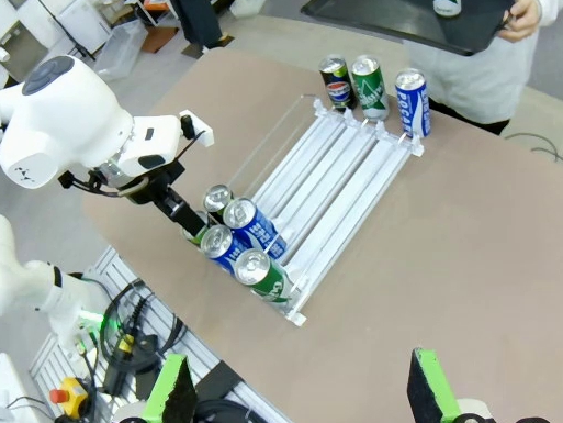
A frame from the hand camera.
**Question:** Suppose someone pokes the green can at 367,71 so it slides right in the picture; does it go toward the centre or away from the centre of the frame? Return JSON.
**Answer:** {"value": "away from the centre"}

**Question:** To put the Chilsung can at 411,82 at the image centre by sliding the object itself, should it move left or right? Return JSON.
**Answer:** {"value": "left"}

